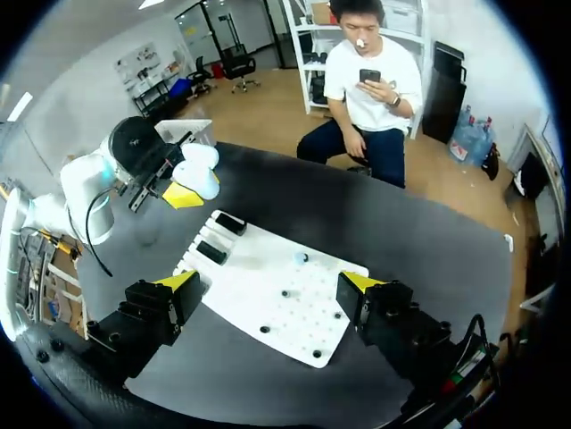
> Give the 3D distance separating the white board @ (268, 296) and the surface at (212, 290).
0.094 metres.
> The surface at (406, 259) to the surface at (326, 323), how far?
0.159 metres.
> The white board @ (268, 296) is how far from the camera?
0.254 metres.
